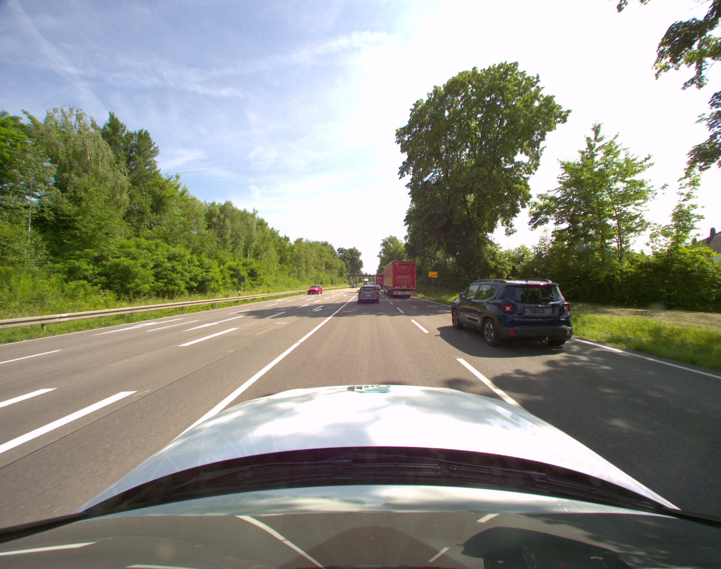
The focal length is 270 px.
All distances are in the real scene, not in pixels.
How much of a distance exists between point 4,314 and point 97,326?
4832mm

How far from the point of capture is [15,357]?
23.0ft

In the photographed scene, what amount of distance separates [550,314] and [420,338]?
320cm

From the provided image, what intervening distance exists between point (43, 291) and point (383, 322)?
19177 mm

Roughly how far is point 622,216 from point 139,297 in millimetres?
32570

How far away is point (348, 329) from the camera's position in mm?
9343

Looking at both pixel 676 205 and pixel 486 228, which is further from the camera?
pixel 486 228

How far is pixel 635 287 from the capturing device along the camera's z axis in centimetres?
1551

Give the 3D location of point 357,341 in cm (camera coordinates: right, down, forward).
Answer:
(-22, 157, 728)

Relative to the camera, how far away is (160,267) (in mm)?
23576

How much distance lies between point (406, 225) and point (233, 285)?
952 inches

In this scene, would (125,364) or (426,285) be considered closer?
(125,364)

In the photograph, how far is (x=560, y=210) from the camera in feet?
61.1

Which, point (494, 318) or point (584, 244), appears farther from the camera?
point (584, 244)

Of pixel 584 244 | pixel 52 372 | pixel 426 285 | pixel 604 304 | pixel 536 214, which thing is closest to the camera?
pixel 52 372

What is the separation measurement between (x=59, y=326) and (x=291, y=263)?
67.2 metres

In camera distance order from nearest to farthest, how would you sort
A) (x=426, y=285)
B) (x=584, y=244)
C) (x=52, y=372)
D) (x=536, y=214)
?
(x=52, y=372)
(x=584, y=244)
(x=536, y=214)
(x=426, y=285)

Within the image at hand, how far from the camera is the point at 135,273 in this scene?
20.0 meters

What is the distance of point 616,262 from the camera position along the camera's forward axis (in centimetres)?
1368

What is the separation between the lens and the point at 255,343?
726 centimetres

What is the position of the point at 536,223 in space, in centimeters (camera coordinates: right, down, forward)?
(1198, -413, 1895)

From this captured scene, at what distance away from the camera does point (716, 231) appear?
163 ft

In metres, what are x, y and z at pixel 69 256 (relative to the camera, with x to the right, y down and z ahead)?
(-20.30, -1.76, 18.49)
